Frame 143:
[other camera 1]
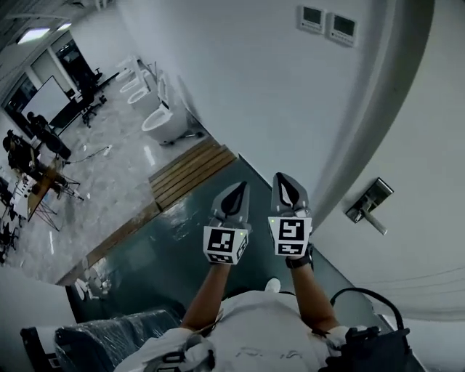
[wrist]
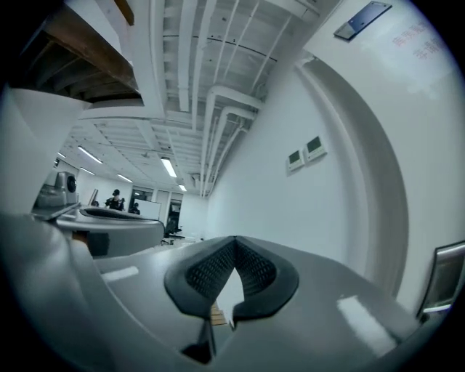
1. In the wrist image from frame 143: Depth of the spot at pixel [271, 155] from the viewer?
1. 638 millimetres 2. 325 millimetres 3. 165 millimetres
1.
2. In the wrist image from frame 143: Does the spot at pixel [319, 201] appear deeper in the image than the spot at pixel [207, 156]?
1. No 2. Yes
1.
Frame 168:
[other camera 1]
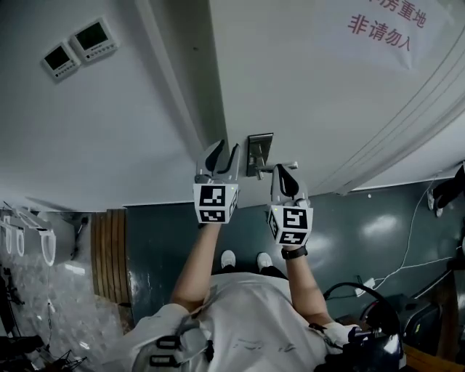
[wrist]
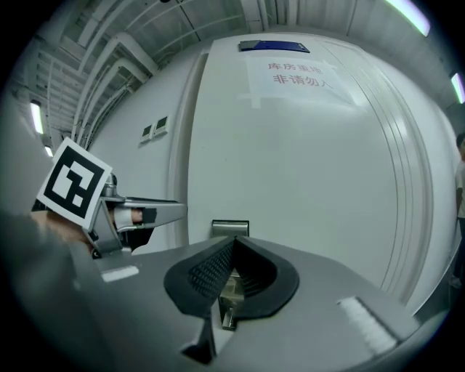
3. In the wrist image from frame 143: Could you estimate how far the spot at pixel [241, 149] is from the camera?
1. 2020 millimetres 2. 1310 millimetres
2.
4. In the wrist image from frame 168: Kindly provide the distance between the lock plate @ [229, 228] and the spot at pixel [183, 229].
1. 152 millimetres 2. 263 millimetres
1.
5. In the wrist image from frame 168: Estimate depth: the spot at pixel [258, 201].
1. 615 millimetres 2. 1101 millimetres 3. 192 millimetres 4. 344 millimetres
3.
